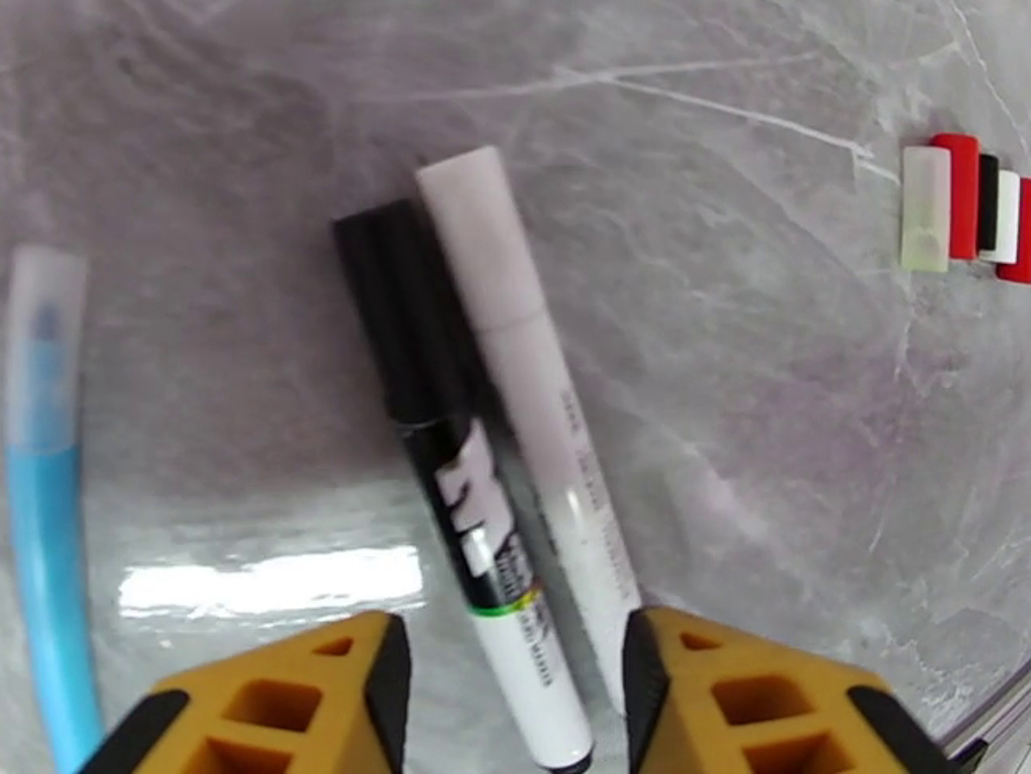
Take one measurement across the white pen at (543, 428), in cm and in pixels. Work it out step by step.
Real size ≈ 1.4 cm
Endpoints: (517, 438), (584, 413)
Apparent size = √((584 − 517)² + (438 − 413)²) = 72 px
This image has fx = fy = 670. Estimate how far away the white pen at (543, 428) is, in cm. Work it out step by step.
Distance from the camera = focal length × real size / apparent size = 670 × 1.4 / 72 = 13.0 cm
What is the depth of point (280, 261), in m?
0.116
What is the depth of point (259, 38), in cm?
10.9
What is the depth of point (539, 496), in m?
0.129
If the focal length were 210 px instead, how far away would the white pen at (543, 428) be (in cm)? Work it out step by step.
Distance from the camera = focal length × real size / apparent size = 210 × 1.4 / 72 = 4.1 cm
